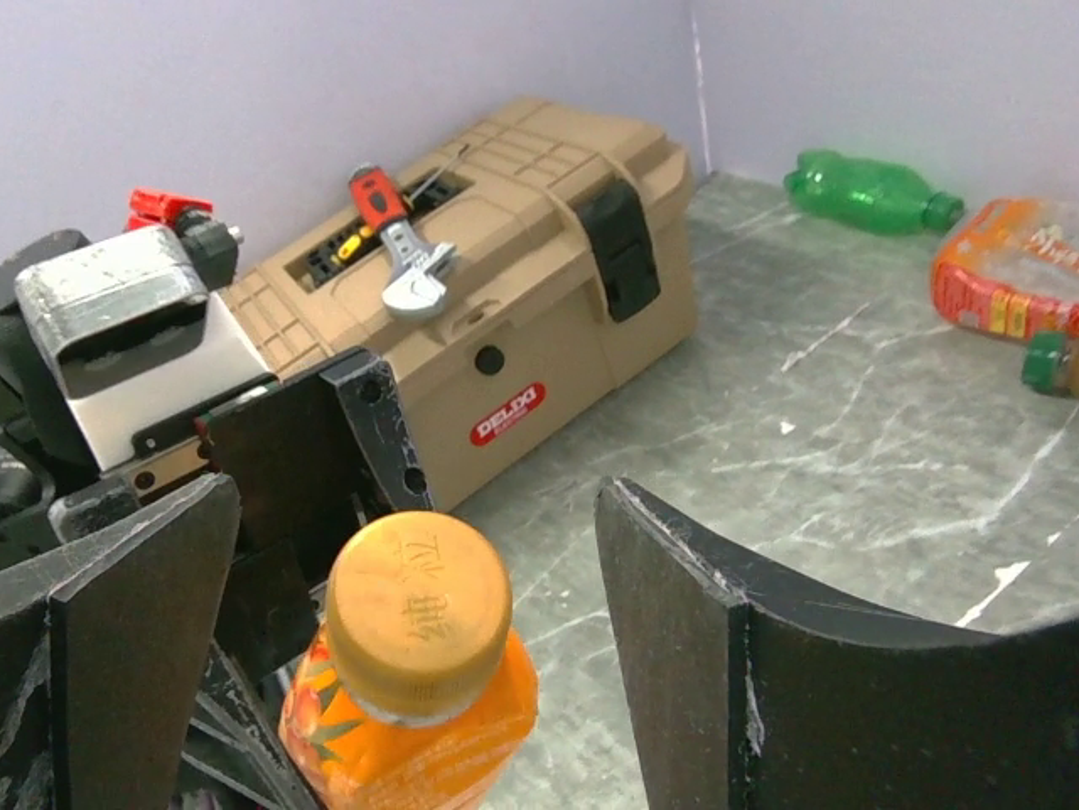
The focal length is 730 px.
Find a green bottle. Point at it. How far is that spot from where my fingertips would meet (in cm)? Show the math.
Where the fingertips would meet: at (416, 494), depth ≈ 14.9 cm
Green bottle: at (865, 193), depth ≈ 68.5 cm
Ahead = object depth - fingertip depth = 68.5 - 14.9 = 53.6 cm
Right of the fingertips ≈ 40.3 cm
Down from the fingertips ≈ -21.5 cm
Total distance = sqrt(ahead^2 + right^2 + down^2) = sqrt(53.6^2 + 40.3^2 + (-21.5)^2) = 70.4 cm
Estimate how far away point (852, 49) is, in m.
0.658
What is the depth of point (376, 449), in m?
0.234
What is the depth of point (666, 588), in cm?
10.3
